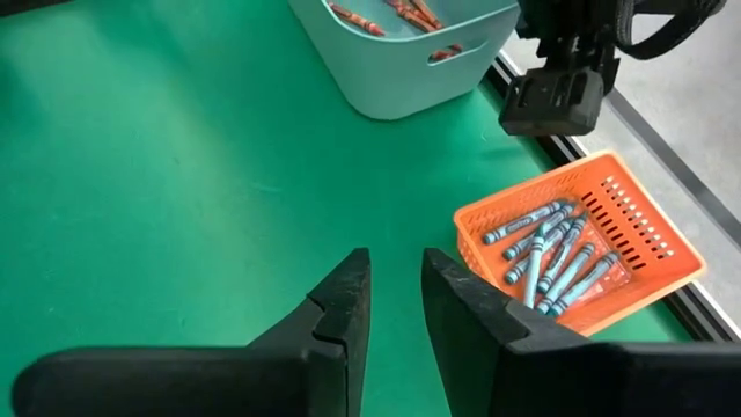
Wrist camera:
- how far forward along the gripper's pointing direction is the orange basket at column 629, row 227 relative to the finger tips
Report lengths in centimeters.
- 18.7 centimeters
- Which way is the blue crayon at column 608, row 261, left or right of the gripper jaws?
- right
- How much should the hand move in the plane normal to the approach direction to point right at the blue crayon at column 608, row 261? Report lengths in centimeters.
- right by 19.2 centimeters / down by 9.8 centimeters
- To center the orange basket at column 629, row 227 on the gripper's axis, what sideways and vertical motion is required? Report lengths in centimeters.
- right by 20.5 centimeters / down by 6.9 centimeters
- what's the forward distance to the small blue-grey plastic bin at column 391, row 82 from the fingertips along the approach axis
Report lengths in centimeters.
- 23.6 centimeters
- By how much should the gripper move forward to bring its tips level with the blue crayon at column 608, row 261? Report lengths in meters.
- 0.183 meters
